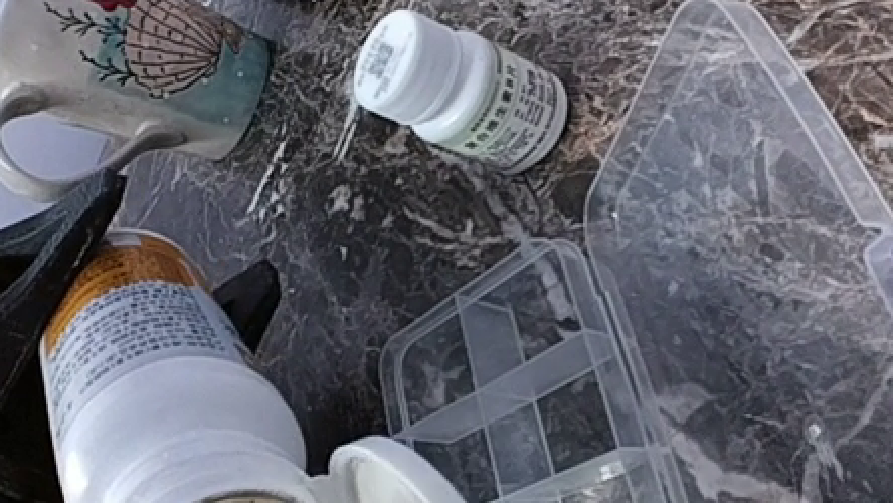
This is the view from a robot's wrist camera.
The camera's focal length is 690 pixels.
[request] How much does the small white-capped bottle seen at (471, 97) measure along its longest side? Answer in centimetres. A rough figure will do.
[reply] Approximately 5 centimeters.
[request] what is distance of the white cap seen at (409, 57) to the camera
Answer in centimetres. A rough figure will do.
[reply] Approximately 15 centimeters.
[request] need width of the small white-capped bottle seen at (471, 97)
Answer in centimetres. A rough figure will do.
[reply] Approximately 3 centimeters.
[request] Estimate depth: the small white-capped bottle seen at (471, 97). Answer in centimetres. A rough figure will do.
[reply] Approximately 16 centimeters.
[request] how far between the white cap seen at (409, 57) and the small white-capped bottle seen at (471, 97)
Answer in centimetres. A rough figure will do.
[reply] Approximately 2 centimeters.
